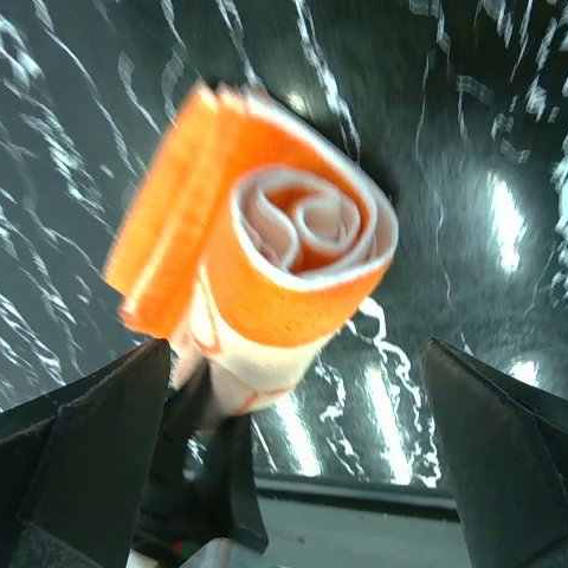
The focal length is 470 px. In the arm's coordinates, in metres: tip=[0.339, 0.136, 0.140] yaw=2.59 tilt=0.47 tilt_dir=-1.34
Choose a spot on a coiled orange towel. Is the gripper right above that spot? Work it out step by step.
Coiled orange towel: pixel (255, 241)
Where the gripper would land: (355, 246)
Error right in the image ≈ -0.040 m
Error up in the image ≈ 0.006 m
Image right, in the arm's axes = (cos(yaw), sin(yaw)) = (cos(2.59), sin(2.59)) = (-0.852, 0.524)
Image up, in the arm's axes = (-sin(yaw), cos(yaw)) = (-0.524, -0.852)
Move = error right · image right + error up · image up = -0.040 · (-0.852, 0.524) + 0.006 · (-0.524, -0.852) = (0.031, -0.026) m
Target = tip + move = (0.339, 0.136) + (0.031, -0.026) = (0.370, 0.110) m
Length of the move = √(0.031² + (-0.026)²) = 0.040 m
Lined up (within 0.02 m)? 0.040 ≥ 0.02, so no
